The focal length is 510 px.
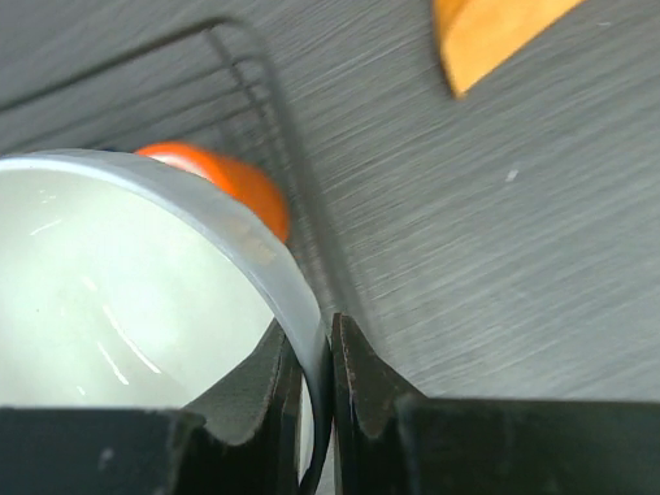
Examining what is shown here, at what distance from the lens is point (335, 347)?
112 mm

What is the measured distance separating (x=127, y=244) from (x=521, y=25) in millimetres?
299

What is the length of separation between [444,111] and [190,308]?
0.814 feet

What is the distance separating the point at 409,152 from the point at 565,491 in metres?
0.332

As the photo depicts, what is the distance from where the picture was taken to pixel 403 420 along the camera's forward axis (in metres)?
0.035

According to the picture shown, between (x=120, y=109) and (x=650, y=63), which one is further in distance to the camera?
(x=120, y=109)

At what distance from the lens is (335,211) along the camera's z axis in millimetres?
359

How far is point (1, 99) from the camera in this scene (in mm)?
403

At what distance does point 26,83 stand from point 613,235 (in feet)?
1.460

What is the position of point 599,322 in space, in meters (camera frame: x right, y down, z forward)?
(0.176, 0.049, 0.330)

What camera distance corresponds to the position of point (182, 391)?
6.66 inches

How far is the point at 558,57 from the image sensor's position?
0.334 meters

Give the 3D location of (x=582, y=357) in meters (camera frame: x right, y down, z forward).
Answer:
(0.166, 0.073, 0.332)

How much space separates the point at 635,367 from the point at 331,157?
0.244 m

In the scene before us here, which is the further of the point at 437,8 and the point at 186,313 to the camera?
the point at 437,8

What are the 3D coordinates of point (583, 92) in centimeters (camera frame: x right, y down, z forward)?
(16.4, -10.0, 33.1)

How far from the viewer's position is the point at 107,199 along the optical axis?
135 millimetres

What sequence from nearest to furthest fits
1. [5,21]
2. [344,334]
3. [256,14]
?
[344,334], [256,14], [5,21]

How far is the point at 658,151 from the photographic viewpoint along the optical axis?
32.4 centimetres

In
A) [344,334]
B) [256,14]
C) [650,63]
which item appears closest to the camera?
[344,334]

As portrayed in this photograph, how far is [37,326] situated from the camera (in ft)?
0.504

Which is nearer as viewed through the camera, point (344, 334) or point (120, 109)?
point (344, 334)

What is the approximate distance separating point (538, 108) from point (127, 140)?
29.4 cm
